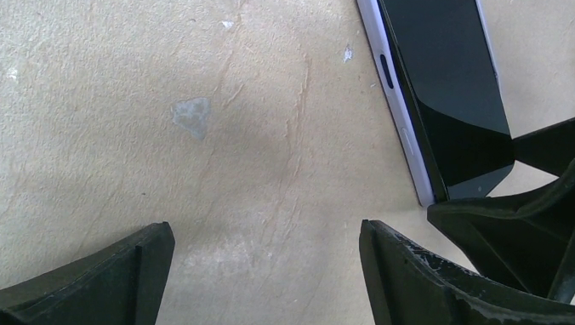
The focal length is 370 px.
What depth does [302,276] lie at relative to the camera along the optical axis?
0.193 m

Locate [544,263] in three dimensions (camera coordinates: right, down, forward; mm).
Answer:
(107, 42, 150)

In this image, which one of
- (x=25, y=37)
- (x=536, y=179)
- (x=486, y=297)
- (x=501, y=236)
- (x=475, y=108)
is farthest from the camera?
(x=536, y=179)

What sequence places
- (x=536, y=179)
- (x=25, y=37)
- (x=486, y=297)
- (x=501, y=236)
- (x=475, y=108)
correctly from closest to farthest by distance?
1. (x=486, y=297)
2. (x=25, y=37)
3. (x=501, y=236)
4. (x=475, y=108)
5. (x=536, y=179)

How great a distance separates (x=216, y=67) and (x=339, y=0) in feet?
0.235

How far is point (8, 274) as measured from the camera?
0.131 m

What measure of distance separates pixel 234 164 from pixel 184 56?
51 millimetres

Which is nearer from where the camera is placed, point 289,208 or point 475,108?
point 289,208

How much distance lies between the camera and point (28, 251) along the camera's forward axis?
133 mm

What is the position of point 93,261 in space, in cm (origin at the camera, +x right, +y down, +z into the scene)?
(-5.2, 2.7, 9.7)

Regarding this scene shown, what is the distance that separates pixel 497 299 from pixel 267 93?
125 millimetres

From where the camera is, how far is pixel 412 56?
0.188m

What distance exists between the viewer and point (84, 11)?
13.1cm

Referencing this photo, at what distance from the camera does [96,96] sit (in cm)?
13.6

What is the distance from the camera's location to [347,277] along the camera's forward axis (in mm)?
208

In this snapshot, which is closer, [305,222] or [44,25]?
[44,25]

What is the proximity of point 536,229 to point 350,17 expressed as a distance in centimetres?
12.6

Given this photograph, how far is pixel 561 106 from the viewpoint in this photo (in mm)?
288

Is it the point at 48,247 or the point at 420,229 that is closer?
the point at 48,247

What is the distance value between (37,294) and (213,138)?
0.315ft

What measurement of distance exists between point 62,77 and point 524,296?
0.153 meters

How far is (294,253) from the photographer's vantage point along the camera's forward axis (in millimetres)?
189

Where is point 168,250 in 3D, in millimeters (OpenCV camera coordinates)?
(-46, 34, 141)
